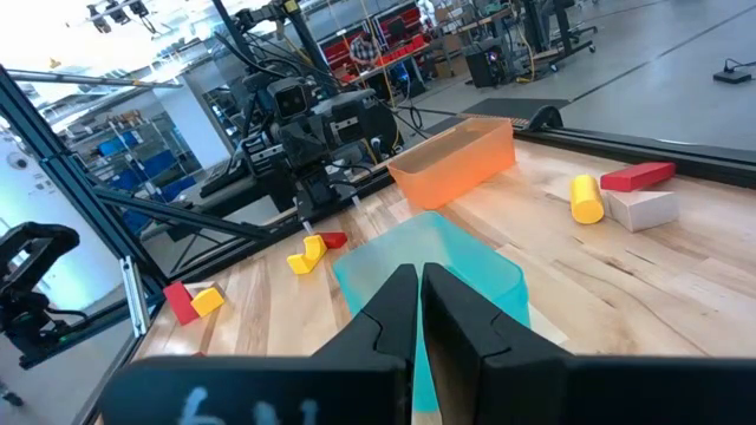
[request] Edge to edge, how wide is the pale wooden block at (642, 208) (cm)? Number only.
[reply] 3.6
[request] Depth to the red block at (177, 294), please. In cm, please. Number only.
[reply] 59.7
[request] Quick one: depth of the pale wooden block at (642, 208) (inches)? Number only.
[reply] 13.7
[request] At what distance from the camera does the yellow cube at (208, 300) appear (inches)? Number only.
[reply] 23.5
